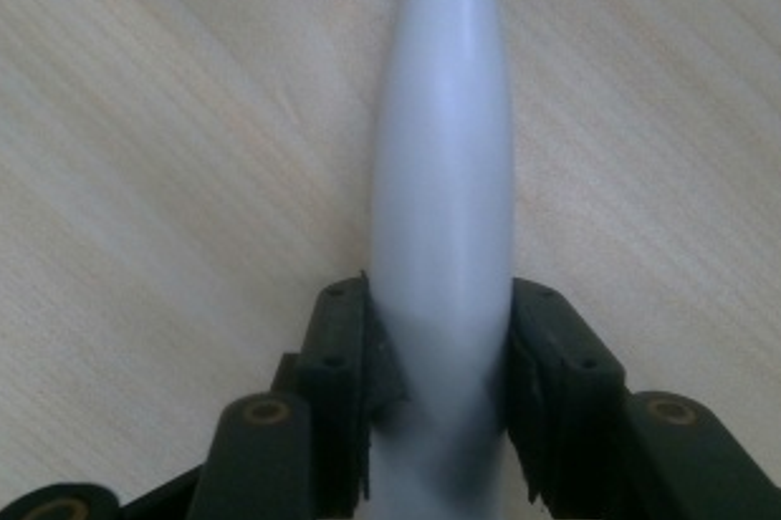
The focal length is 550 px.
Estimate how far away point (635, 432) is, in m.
0.065
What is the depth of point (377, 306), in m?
0.090
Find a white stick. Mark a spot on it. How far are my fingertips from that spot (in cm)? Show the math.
Where the fingertips would meet: pixel (426, 317), depth ≈ 11.2 cm
White stick: pixel (446, 165), depth ≈ 8.3 cm
Ahead = object depth - fingertip depth = 8.3 - 11.2 = -2.9 cm
Right of the fingertips ≈ 0.1 cm
Down from the fingertips ≈ -2.5 cm
Straight-line distance = √(ahead² + right² + down²) = √((-2.9)² + 0.1² + (-2.5)²) = 3.8 cm
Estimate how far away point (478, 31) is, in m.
0.083
